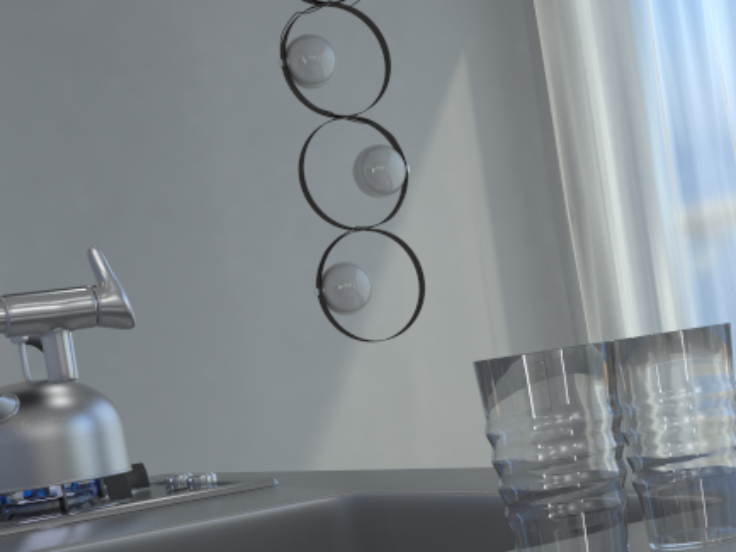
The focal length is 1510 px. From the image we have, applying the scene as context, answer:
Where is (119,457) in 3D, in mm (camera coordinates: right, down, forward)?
(-314, 232, 1941)

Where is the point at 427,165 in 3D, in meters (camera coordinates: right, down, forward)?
(0.22, -0.39, 5.44)

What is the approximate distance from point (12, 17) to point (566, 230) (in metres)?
2.00

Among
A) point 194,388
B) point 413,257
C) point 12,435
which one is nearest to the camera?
point 12,435

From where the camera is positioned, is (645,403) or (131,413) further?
(131,413)

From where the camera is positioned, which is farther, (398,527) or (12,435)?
(12,435)

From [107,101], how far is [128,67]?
135 millimetres

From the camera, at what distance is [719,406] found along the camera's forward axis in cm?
80

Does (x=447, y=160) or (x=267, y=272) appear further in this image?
(x=447, y=160)

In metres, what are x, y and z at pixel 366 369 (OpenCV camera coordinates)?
(0.00, 0.33, 5.25)

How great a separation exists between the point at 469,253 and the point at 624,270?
60 cm

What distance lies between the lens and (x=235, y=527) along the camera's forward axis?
63.4 inches

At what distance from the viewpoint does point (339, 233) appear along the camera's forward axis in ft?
17.3

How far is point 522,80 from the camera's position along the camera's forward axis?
18.5 ft

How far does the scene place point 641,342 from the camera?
2.62ft

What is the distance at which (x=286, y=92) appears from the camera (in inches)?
207

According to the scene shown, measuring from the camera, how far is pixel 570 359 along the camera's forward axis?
72 cm

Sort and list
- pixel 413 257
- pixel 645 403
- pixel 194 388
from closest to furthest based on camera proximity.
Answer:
pixel 645 403, pixel 413 257, pixel 194 388

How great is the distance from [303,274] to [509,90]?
1.09m

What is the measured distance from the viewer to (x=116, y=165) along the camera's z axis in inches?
196

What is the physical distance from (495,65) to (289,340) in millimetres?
1315

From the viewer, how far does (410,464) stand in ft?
17.3

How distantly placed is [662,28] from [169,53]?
5.28ft
